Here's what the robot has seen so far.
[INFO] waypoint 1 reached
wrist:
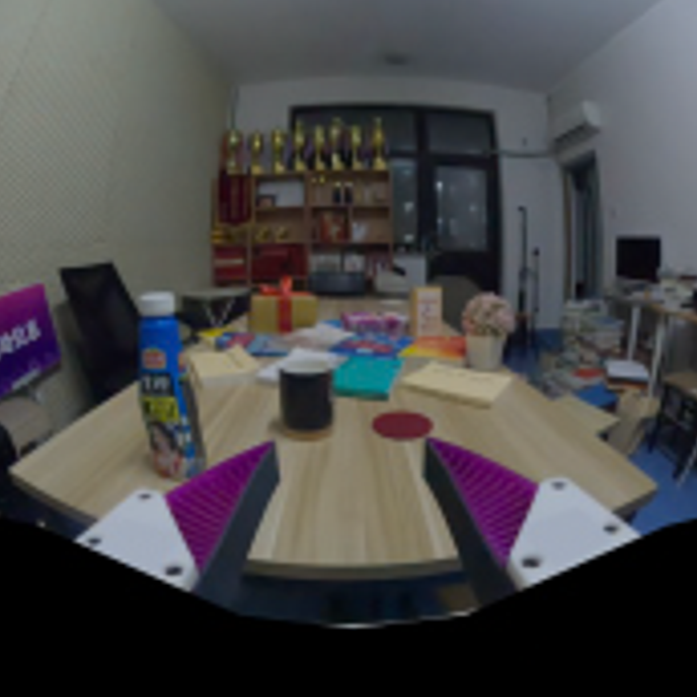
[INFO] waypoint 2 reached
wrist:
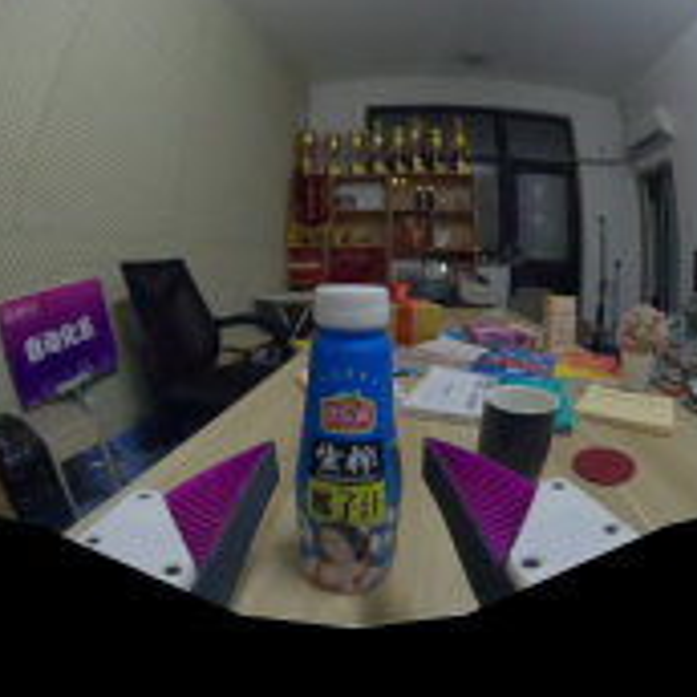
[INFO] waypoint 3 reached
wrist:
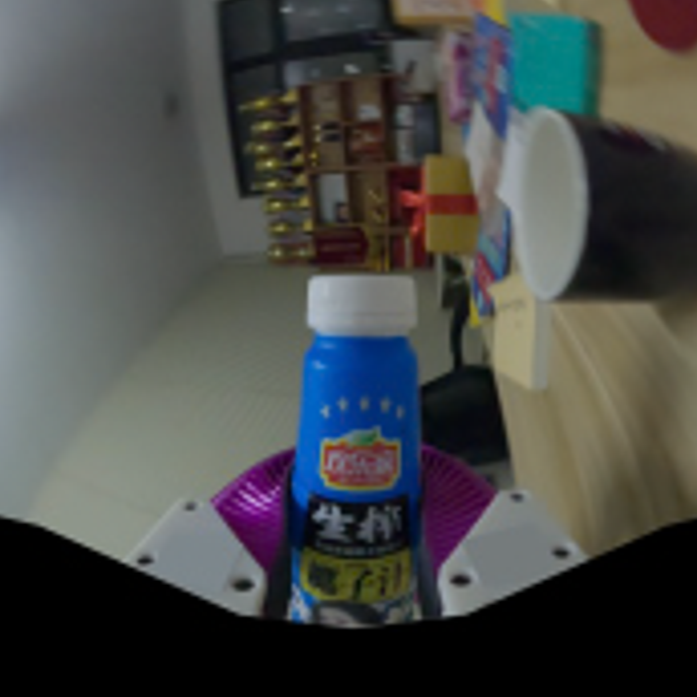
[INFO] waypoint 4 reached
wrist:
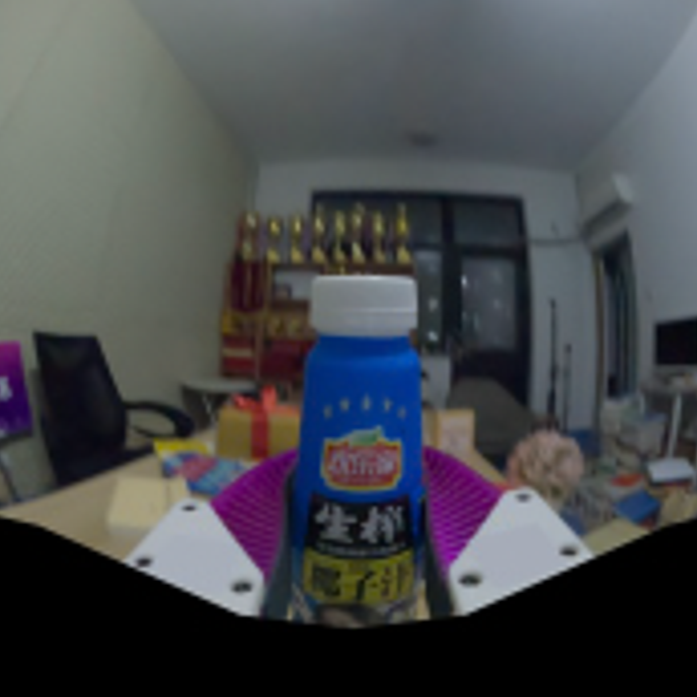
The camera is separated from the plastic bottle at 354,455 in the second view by 0.19 m.
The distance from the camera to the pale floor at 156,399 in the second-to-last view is 2.09 m.
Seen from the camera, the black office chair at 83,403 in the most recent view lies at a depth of 1.19 m.
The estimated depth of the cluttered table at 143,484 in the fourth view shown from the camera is 0.47 m.
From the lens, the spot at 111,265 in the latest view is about 1.66 m away.
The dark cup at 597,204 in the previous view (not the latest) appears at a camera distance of 0.08 m.
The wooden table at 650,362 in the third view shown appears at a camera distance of 0.15 m.
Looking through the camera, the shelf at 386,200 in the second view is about 3.00 m away.
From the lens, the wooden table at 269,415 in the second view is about 0.53 m away.
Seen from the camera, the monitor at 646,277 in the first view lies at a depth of 1.82 m.
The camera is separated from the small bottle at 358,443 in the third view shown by 0.10 m.
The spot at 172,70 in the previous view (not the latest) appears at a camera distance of 2.19 m.
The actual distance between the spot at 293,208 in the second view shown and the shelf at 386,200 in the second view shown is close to 0.88 m.
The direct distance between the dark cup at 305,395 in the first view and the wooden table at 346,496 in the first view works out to 0.15 m.
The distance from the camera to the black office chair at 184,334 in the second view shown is 1.43 m.
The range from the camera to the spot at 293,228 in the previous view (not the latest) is 3.20 m.
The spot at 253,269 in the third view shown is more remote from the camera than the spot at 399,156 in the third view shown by 0.76 m.
